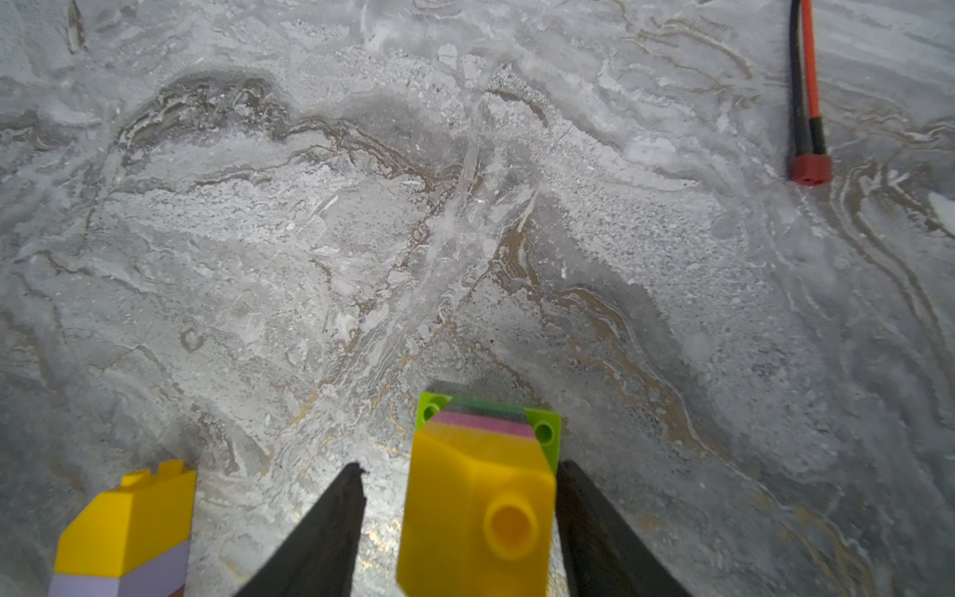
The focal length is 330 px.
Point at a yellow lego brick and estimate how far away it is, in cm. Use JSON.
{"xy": [134, 523], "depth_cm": 14.4}
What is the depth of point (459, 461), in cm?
6.9
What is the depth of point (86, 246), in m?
0.20
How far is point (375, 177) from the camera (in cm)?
18.7
